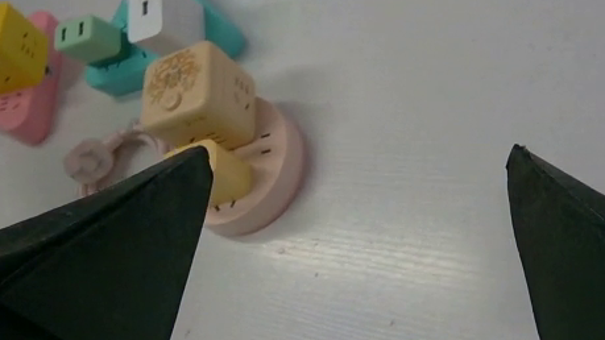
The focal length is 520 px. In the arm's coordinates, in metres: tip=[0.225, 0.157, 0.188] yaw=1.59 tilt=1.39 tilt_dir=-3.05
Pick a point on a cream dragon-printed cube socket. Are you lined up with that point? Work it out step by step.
Cream dragon-printed cube socket: at (198, 95)
Spot straight below the gripper: (482, 274)
Error right in the image: about -0.152 m
Error up in the image: about 0.101 m
Image right, in the arm's axes = (cos(yaw), sin(yaw)) = (cos(1.59), sin(1.59)) = (-0.019, 1.000)
Image up, in the arm's axes = (-sin(yaw), cos(yaw)) = (-1.000, -0.019)
Move = error right * image right + error up * image up = -0.152 * (-0.019, 1.000) + 0.101 * (-1.000, -0.019) = (-0.098, -0.154) m
Target = tip + move = (0.225, 0.157) + (-0.098, -0.154) = (0.127, 0.003) m
Distance to move = sqrt((-0.098)^2 + (-0.154)^2) = 0.183 m
Lined up (within 0.02 m)? 0.183 >= 0.02, so no
